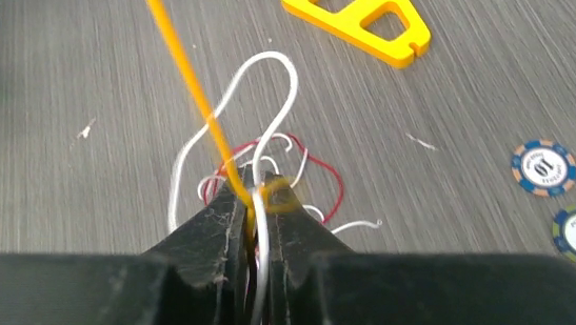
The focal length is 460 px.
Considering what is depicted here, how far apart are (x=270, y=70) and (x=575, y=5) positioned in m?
0.25

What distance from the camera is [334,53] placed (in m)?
0.38

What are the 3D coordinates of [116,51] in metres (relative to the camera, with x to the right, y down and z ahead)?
(-0.169, -0.110, 0.434)

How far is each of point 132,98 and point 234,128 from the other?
10.8 centimetres

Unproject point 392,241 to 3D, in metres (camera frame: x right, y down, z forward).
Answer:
(0.072, 0.054, 0.325)

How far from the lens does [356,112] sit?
363mm

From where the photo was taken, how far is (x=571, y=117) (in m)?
0.33

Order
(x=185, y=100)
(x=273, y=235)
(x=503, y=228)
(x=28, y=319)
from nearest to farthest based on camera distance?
(x=28, y=319) < (x=273, y=235) < (x=503, y=228) < (x=185, y=100)

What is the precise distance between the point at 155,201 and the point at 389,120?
0.650 feet

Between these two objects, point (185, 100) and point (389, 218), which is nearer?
point (389, 218)

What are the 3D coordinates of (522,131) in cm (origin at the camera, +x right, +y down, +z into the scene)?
(16.8, -2.2, 33.2)

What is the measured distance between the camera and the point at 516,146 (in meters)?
0.33

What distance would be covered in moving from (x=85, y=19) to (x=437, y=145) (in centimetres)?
36.9

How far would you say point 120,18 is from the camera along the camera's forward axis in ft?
1.47

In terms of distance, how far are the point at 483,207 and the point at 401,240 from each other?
6.0cm

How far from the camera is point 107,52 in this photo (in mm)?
436

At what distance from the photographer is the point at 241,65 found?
0.40 meters

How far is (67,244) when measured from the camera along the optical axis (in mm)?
374

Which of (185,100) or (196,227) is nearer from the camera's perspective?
(196,227)

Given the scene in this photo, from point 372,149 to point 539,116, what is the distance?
0.12 meters

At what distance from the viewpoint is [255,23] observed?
0.41 m

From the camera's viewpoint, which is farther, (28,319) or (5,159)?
(5,159)

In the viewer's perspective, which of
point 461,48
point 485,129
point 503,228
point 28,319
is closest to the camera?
point 28,319
